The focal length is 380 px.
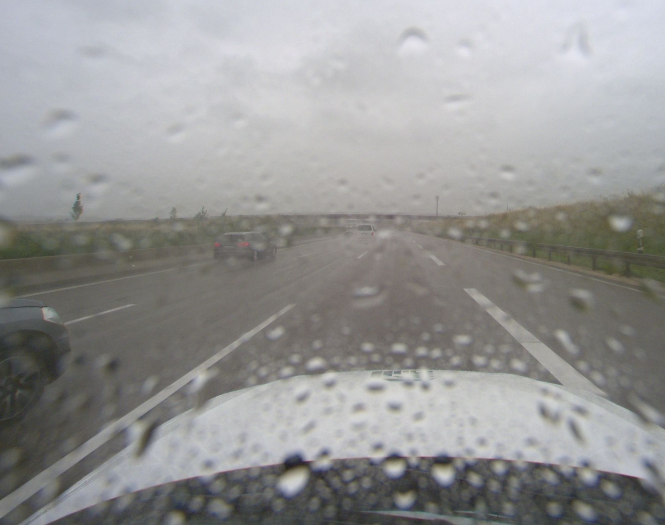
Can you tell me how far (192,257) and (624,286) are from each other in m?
15.3

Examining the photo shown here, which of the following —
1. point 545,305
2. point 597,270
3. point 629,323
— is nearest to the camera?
point 629,323

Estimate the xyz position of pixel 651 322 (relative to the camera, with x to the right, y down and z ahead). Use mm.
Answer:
(4851, 938, 5178)

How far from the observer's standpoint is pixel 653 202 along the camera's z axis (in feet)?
57.0

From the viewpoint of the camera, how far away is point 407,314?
6.62 meters

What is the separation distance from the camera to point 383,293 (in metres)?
8.96

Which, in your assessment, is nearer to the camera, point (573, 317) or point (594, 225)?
point (573, 317)

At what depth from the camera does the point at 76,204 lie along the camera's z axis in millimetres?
46393

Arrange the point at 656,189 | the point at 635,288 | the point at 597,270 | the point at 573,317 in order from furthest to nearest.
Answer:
the point at 656,189 → the point at 597,270 → the point at 635,288 → the point at 573,317

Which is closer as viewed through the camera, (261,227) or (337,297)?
(337,297)

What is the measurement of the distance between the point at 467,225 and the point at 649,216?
136 ft

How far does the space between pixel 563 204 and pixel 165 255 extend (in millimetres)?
28740

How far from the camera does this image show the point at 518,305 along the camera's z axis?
6.91 meters

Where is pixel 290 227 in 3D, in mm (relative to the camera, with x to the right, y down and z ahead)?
(-4052, -3635, 40561)

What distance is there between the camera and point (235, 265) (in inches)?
680

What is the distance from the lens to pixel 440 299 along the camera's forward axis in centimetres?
776

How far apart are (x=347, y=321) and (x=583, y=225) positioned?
2247 cm

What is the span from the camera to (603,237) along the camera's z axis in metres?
18.4

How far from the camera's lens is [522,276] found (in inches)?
418

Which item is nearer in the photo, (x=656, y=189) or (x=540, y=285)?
(x=540, y=285)

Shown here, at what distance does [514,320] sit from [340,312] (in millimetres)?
3000

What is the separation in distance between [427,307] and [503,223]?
125 feet

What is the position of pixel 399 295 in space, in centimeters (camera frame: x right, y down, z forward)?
(154, 74, 851)
